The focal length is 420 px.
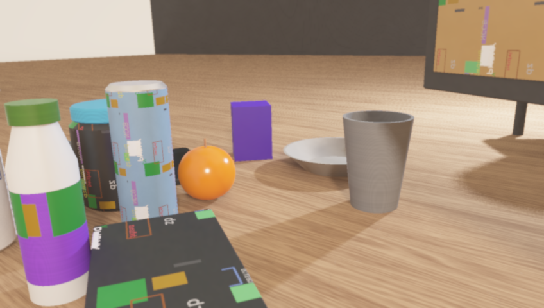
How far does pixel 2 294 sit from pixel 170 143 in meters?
0.171

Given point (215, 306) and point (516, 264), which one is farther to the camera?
point (516, 264)

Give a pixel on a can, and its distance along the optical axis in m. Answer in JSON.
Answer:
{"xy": [142, 149], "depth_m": 0.366}

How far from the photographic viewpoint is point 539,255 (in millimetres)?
333

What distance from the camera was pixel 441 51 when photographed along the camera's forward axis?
0.862ft

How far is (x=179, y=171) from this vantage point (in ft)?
1.475

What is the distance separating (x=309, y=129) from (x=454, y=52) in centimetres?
55.2

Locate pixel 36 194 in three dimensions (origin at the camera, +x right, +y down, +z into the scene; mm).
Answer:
(-146, 25, 262)

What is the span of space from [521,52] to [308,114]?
0.754 meters

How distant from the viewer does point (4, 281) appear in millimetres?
313

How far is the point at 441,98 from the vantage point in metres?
1.162

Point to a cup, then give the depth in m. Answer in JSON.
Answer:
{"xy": [376, 157], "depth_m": 0.397}

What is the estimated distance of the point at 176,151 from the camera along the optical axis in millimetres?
635

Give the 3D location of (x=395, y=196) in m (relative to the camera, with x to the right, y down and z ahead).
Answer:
(0.122, 0.042, 0.418)

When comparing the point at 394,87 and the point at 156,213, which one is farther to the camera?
the point at 394,87

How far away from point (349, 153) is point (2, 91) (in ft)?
5.274

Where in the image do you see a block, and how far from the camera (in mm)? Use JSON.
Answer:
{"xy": [251, 130], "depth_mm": 598}

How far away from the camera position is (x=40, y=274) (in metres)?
0.276

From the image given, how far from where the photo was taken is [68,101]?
1.263 meters

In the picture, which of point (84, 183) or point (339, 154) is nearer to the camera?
point (84, 183)

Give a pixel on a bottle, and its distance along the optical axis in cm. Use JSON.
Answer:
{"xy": [47, 203], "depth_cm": 26.6}
